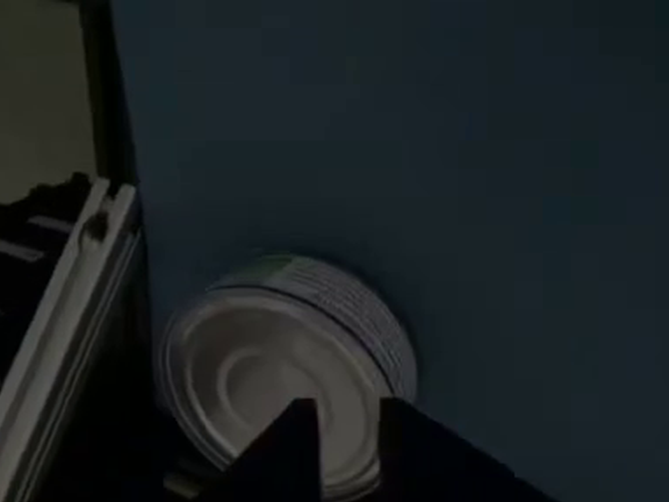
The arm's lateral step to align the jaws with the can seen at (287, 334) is 1.3 cm left.
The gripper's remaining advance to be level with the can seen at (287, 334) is 5.6 cm.
